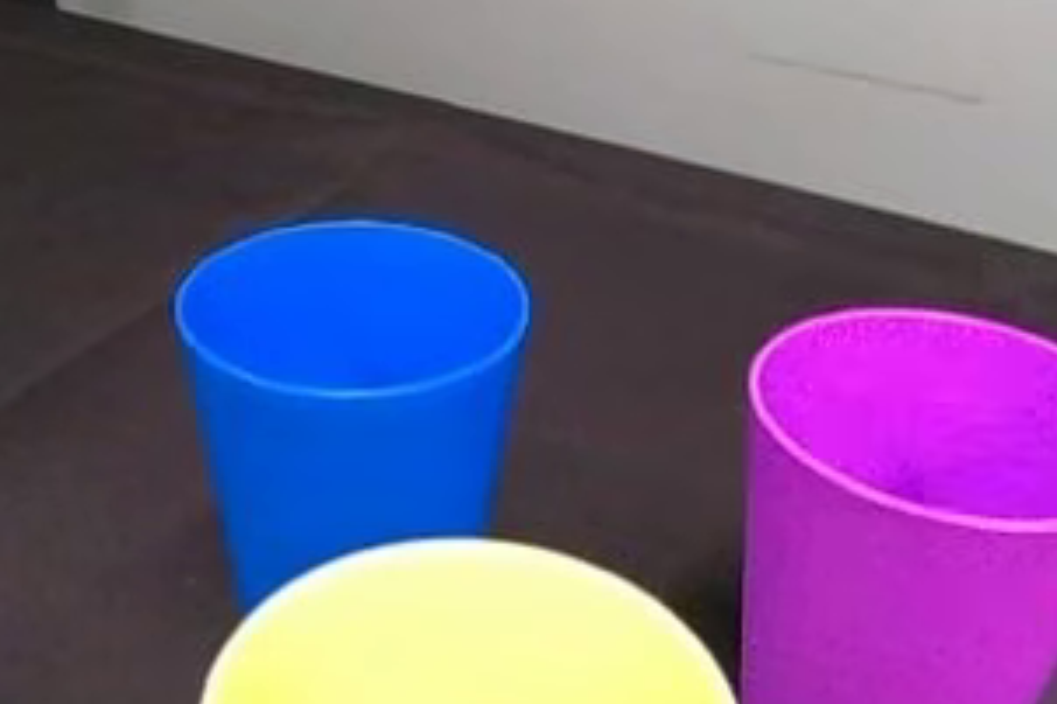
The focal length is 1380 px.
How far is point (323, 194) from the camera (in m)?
0.477
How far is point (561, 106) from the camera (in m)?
0.825
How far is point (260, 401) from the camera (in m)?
0.227
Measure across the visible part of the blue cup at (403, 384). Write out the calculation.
Actual size ≈ 5.8 cm
Edges: (200, 433), (520, 357)
Apparent size = sqrt((520 - 200)^2 + (433 - 357)^2) = 329 px
